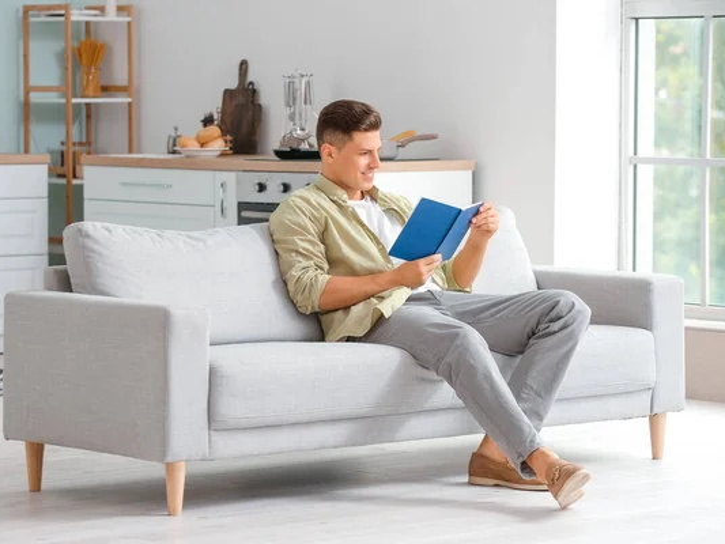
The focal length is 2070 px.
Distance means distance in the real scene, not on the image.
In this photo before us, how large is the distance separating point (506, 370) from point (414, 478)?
382mm

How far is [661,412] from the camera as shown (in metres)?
5.81

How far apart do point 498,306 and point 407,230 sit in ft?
1.28

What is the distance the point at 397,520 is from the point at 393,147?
3100 millimetres

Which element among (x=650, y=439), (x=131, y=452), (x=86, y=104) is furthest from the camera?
(x=86, y=104)

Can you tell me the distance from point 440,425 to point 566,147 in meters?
2.48

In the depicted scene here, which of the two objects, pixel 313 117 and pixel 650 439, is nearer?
pixel 650 439

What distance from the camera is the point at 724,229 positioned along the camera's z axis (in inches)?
294

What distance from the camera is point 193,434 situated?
4.70 meters

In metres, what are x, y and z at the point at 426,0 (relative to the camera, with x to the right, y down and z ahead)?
(0.25, -1.04, 7.94)

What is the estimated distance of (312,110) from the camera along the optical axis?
327 inches

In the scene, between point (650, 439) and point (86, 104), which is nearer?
point (650, 439)

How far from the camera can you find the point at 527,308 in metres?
5.34

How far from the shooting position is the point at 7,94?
33.3 feet

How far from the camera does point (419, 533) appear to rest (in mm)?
4526

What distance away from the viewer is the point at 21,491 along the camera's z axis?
519 centimetres

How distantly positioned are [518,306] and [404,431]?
18.7 inches

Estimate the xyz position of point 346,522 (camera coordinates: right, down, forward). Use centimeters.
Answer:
(-4, 57, 470)

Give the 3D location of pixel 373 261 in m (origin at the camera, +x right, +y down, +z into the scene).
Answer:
(0.03, -0.03, 5.38)

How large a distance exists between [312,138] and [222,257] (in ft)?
10.0

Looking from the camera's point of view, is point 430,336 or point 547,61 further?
point 547,61

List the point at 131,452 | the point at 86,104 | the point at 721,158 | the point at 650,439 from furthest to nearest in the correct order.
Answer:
the point at 86,104
the point at 721,158
the point at 650,439
the point at 131,452

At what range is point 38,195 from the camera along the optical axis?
28.9 ft
